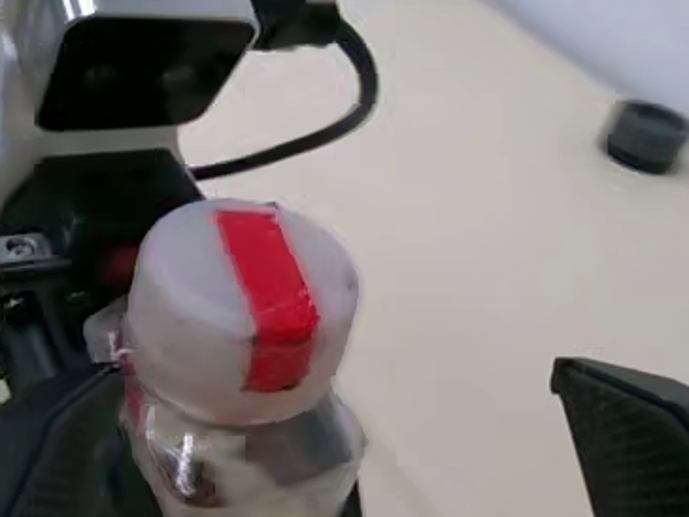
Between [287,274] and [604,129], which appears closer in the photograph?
[287,274]

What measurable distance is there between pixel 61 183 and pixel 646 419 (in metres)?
0.144

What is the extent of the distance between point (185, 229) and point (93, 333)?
4.4 centimetres

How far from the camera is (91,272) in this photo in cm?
17.3

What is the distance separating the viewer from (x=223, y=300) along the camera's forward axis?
12.4 centimetres

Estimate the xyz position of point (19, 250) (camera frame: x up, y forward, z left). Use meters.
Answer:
(0.002, 0.169, 0.076)

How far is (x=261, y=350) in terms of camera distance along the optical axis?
122 mm

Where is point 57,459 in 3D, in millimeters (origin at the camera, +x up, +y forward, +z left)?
(-20, 71, 29)

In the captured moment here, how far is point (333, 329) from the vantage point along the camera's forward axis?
0.425 feet

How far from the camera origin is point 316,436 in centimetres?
14.5

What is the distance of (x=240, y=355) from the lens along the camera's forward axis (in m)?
0.122

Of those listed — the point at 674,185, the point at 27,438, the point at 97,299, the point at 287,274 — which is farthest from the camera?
the point at 674,185

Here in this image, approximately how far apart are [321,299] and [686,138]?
58.5 cm

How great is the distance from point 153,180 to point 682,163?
566 mm

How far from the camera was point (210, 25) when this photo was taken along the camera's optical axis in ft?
0.506

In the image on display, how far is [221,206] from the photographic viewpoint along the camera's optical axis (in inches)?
5.70

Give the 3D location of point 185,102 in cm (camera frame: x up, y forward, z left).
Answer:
(3.7, 17.7, 3.8)

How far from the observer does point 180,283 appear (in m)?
0.126

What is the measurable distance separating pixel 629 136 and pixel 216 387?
0.575 meters

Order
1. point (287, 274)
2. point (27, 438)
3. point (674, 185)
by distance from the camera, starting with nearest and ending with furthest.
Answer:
point (27, 438) < point (287, 274) < point (674, 185)

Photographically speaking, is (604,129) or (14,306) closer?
(14,306)

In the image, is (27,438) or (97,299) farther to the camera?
(97,299)

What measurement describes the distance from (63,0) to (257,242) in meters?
0.059
